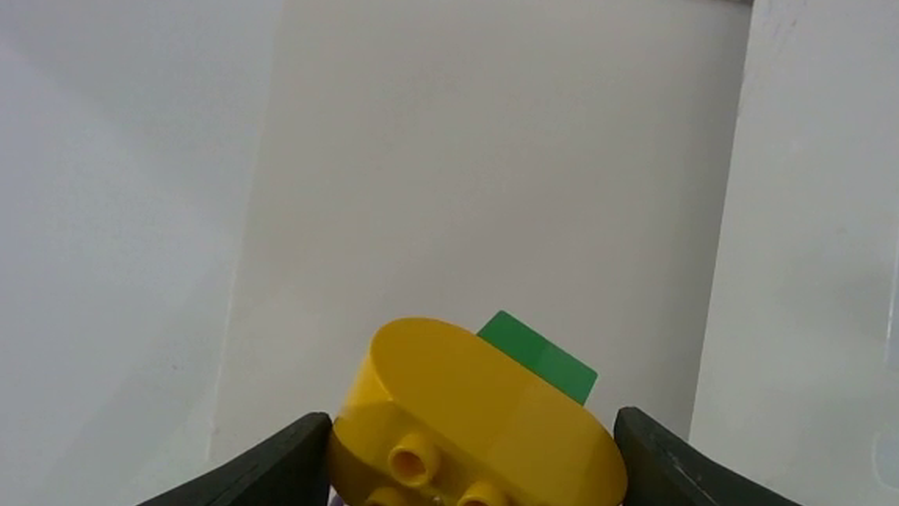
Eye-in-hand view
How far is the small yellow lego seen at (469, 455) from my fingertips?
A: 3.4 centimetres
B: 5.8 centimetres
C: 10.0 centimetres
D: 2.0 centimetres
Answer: A
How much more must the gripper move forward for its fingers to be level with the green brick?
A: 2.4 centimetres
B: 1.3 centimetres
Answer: B
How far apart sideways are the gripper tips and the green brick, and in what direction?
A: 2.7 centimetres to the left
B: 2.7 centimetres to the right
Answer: B
